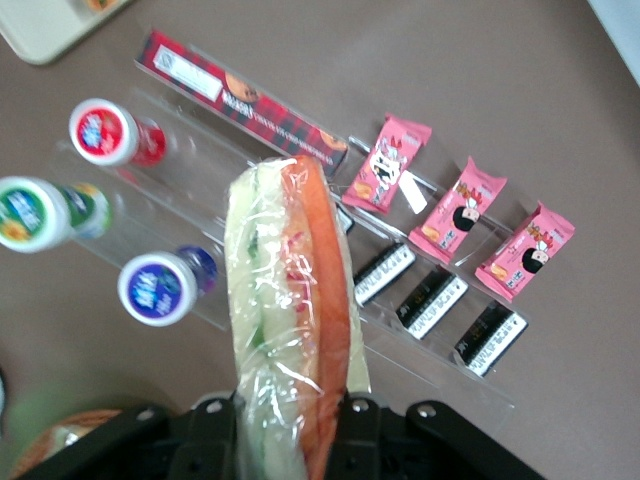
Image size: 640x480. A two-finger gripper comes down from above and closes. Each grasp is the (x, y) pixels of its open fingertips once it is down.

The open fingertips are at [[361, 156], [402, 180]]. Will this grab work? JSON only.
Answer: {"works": true}

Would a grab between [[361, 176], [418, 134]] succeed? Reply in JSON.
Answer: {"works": false, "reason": "too_narrow"}

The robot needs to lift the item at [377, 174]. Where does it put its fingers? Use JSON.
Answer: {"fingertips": [[359, 152], [407, 178]]}

